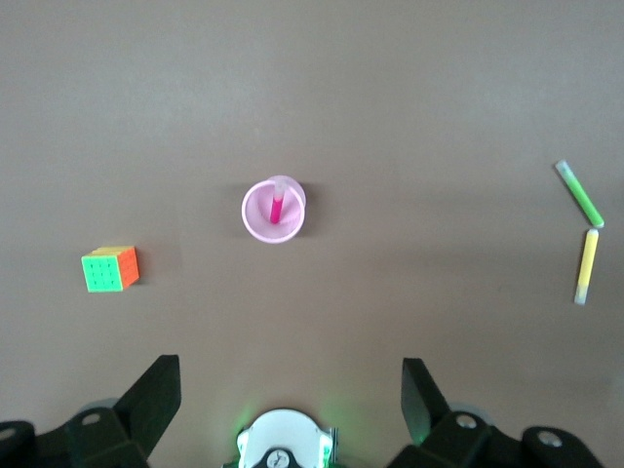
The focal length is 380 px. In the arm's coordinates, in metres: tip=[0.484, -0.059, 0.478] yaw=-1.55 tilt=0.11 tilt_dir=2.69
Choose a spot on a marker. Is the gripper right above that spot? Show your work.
Marker: pixel (276, 207)
Where the gripper would land: (323, 221)
Gap right in the image ≈ -0.072 m
Gap up in the image ≈ 0.030 m
Image right, in the arm's axes = (cos(yaw), sin(yaw)) = (cos(-1.55), sin(-1.55)) = (0.021, -1.000)
Image up, in the arm's axes = (-sin(yaw), cos(yaw)) = (1.000, 0.021)
Move = gap right × image right + gap up × image up = -0.072 × (0.021, -1.000) + 0.030 × (1.000, 0.021) = (0.028, 0.073) m
Goal = tip + move = (0.484, -0.059) + (0.028, 0.073) = (0.512, 0.014) m
Length of the move = √(0.028² + 0.073²) = 0.078 m
Lined up (within 0.02 m)? 0.078 ≥ 0.02, so no
